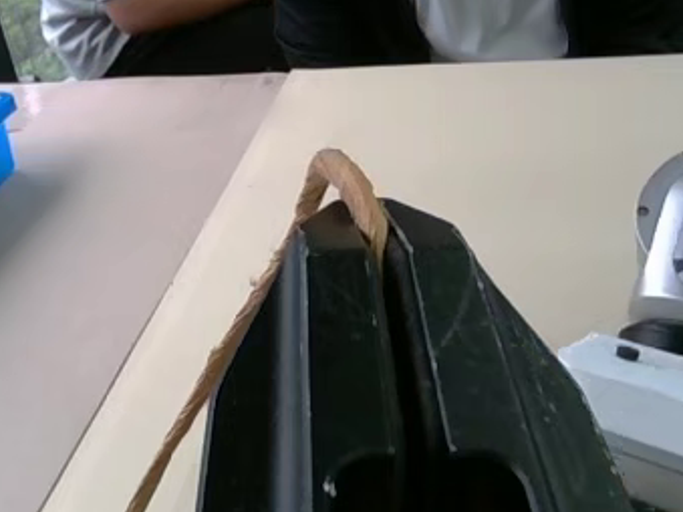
[request] Taking 380 mm as the threshold, is point <619, 369> beyond it from the camera? (Y/N)
[reply] N
[request] Not the pixel distance, the real one: how far is point <571, 384> from point <158, 263>? (in mm) Number only.
[reply] 420
[request] Range to point <571, 384>? (in mm) Number only.
[reply] 71
[request] Depth-wise, which is further back, point <121, 432> or point <206, 456>?
[reply] point <121, 432>
[request] Work out how far point <103, 55> is from point <121, 432>. (in mm) Number only.
[reply] 1040
[request] Along the viewing direction, how far away is point <47, 240>? (in mm) Number only.
[reply] 503
[request] Quick one: depth of point <103, 55>? (in mm) Number only.
[reply] 1269
